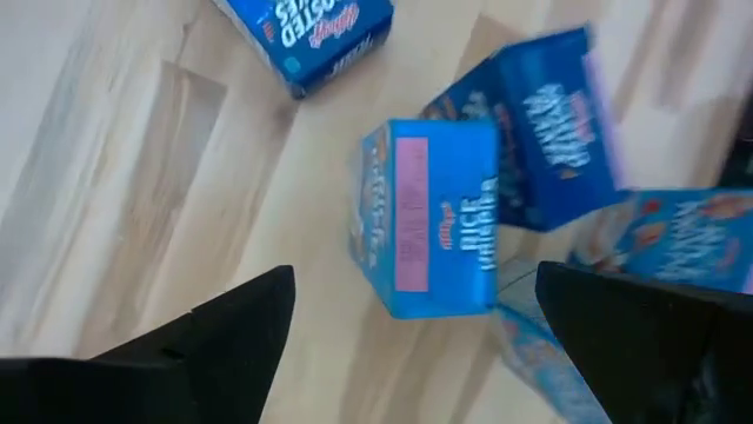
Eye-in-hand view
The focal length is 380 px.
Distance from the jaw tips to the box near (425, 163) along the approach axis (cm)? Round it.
around 3 centimeters
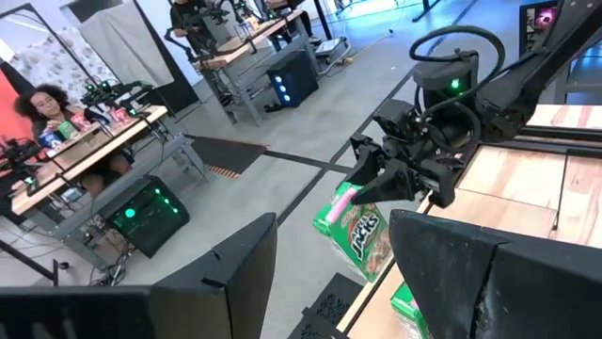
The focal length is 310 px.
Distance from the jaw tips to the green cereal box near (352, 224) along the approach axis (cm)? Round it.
around 25 centimeters
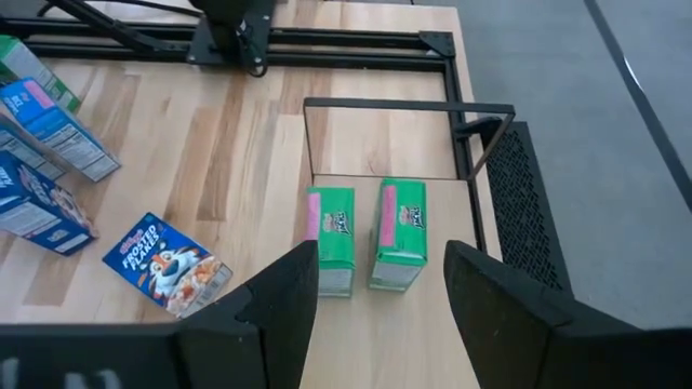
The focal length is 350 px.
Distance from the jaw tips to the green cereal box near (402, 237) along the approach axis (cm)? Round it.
around 15 centimeters
